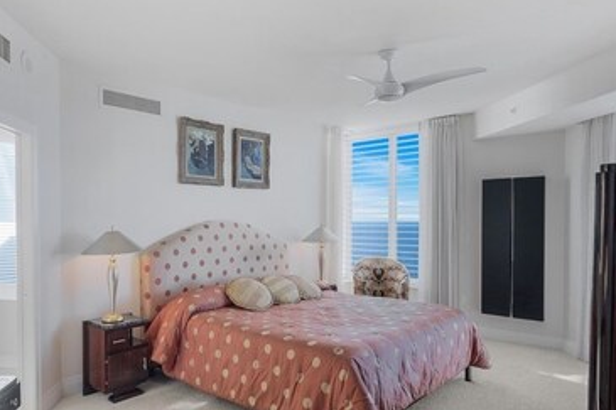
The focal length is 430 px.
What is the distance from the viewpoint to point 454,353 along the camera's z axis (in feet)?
12.4

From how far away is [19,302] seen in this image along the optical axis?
282cm

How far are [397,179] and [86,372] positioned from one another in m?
4.63

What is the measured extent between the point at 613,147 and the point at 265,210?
140 inches

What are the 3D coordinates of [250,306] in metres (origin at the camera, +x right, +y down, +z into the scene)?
(-0.55, 0.93, 3.87)

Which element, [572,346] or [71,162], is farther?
[572,346]

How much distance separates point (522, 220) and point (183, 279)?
12.8 feet

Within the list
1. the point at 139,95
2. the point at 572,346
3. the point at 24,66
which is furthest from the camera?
the point at 572,346

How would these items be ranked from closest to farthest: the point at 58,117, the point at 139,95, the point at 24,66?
1. the point at 24,66
2. the point at 58,117
3. the point at 139,95

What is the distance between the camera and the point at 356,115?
5688 mm

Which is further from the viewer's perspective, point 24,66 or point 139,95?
point 139,95

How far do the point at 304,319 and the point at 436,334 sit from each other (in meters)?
1.03

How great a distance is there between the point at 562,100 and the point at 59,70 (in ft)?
14.2

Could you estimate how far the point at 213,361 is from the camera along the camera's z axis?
3.25 m

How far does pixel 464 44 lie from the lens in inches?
136

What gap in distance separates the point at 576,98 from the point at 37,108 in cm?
437

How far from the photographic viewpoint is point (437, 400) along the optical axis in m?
3.64

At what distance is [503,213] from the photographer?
552 centimetres

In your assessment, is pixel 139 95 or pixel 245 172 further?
pixel 245 172

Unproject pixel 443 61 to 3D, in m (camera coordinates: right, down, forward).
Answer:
(1.03, -1.13, 3.77)

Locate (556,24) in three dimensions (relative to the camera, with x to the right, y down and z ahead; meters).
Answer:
(1.59, -1.17, 3.24)

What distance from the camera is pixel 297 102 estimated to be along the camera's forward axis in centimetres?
496

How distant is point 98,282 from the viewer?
355cm
